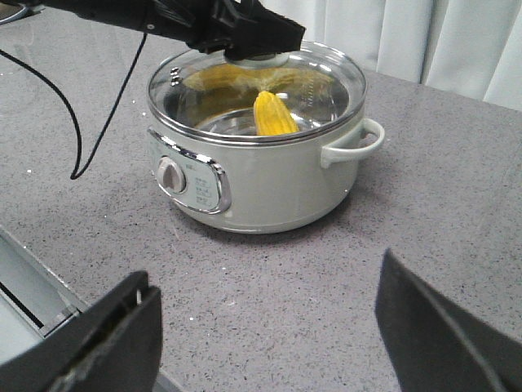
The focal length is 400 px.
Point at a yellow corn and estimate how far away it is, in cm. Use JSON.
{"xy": [274, 114], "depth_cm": 47.0}
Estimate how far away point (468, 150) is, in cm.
57.2
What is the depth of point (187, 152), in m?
0.382
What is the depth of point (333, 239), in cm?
44.9
